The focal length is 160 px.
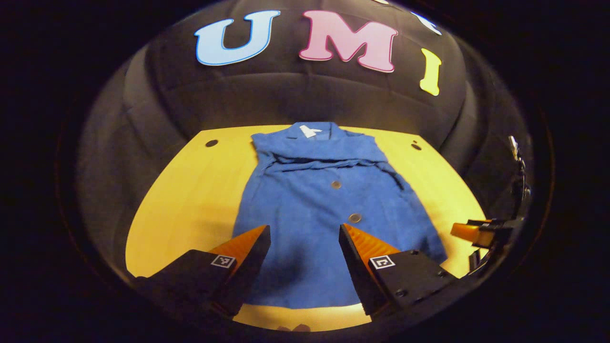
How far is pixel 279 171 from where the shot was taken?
350mm

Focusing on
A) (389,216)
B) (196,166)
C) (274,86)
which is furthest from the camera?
(274,86)

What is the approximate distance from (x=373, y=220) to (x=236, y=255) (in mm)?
252

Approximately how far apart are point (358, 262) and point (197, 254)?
109mm

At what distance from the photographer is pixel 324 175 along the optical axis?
1.118 ft

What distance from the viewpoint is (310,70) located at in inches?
16.35

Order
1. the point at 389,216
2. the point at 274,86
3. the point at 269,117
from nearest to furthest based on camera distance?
the point at 389,216
the point at 274,86
the point at 269,117

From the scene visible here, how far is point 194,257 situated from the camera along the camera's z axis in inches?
2.59

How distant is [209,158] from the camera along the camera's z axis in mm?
411

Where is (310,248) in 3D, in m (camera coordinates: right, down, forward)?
(0.010, 0.134, 0.220)

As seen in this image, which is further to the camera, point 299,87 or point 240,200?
point 299,87

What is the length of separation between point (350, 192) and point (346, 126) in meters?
0.425

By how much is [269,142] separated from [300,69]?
0.326 metres

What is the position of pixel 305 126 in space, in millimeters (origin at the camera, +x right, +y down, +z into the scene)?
(4, -208, 544)

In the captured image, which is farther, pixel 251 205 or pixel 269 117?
pixel 269 117

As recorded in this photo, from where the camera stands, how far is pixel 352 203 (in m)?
0.284

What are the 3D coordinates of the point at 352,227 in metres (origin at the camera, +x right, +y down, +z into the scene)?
(0.047, 0.058, 0.135)

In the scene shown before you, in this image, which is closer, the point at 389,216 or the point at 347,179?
the point at 389,216

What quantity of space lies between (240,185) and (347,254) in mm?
294

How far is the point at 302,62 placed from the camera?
0.385 meters

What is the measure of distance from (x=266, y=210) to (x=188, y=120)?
62.1 centimetres

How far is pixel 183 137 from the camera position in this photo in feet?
1.863

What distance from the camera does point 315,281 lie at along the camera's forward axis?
0.176 meters
